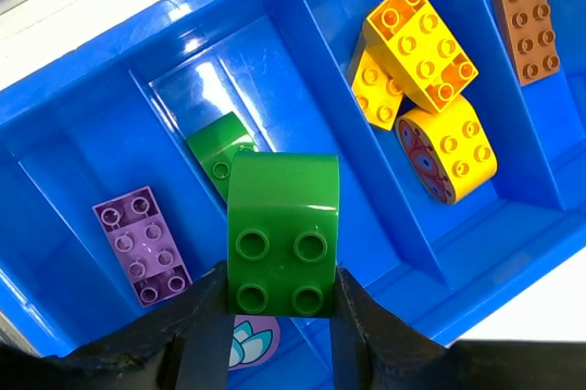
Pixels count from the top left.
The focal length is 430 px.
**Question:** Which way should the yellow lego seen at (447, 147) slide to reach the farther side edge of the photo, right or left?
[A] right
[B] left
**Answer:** [B] left

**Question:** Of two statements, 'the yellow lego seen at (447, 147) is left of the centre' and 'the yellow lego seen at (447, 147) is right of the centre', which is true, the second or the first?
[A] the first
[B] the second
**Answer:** [B] the second

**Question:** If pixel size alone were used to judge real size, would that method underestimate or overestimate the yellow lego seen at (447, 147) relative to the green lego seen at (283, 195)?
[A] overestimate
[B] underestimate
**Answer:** [B] underestimate

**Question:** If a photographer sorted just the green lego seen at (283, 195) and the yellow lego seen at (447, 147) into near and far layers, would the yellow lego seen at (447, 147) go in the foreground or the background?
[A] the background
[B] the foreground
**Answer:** [A] the background

